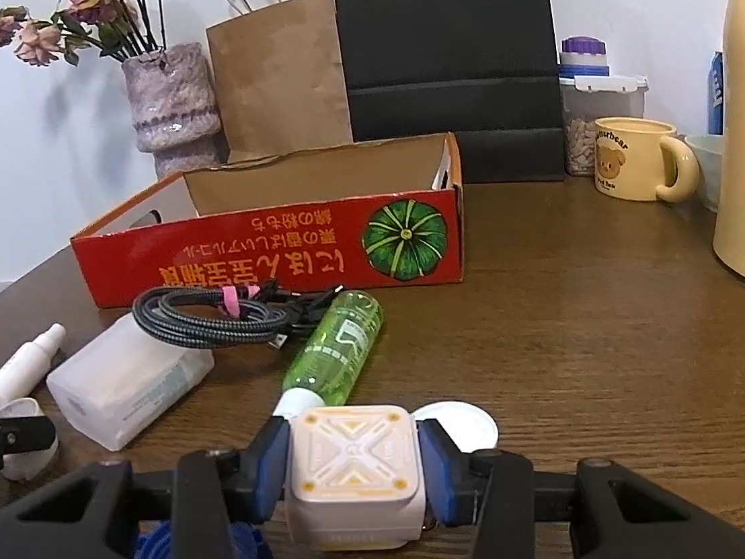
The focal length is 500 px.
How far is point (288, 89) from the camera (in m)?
0.623
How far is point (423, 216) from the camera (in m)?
0.330
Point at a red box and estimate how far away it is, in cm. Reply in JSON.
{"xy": [373, 212], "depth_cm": 33.3}
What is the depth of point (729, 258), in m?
0.302
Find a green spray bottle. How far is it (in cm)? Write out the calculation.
Position in the image: (328, 364)
Endpoints: (304, 346), (360, 371)
Apparent span = sqrt((360 - 304)^2 + (371 - 346)^2) = 61 px
Physical span ≈ 3.1 cm
Distance from the camera = focal length * physical span / apparent span = 500 * 3.1 / 61 = 25.4 cm
